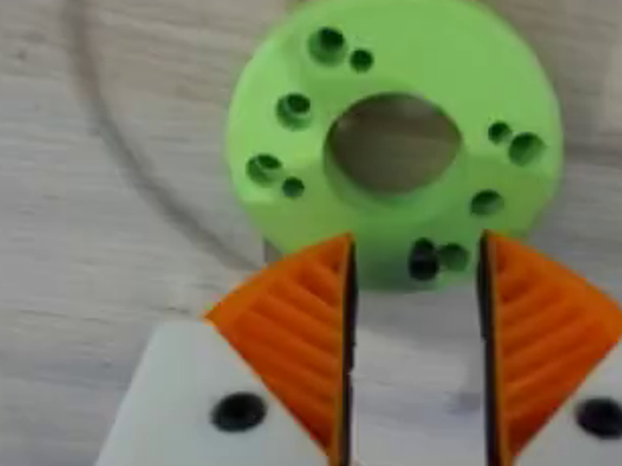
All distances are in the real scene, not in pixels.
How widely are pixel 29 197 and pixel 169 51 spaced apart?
66 mm

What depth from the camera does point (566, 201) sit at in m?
0.22

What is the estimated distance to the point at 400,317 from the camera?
24.4 centimetres

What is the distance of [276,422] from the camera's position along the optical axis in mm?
143

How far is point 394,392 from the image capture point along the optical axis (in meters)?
0.26

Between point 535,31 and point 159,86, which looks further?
point 159,86

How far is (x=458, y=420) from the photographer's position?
0.867 feet

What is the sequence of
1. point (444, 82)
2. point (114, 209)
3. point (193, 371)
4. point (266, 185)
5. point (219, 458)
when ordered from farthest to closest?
point (114, 209)
point (266, 185)
point (444, 82)
point (193, 371)
point (219, 458)

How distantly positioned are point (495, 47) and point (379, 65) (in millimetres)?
28

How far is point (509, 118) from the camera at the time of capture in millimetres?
183

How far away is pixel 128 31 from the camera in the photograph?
8.06 inches

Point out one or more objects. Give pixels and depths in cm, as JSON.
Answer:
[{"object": "green disc", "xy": [394, 136], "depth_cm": 21.0}]

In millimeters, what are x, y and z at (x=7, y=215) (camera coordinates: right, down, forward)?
(-92, -5, 239)

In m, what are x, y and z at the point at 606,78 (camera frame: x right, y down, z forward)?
(0.081, -0.043, 0.195)

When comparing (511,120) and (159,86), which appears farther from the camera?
(159,86)

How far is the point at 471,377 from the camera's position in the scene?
25.4 cm

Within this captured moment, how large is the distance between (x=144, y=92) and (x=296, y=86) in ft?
0.17

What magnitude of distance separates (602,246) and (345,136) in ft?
0.29
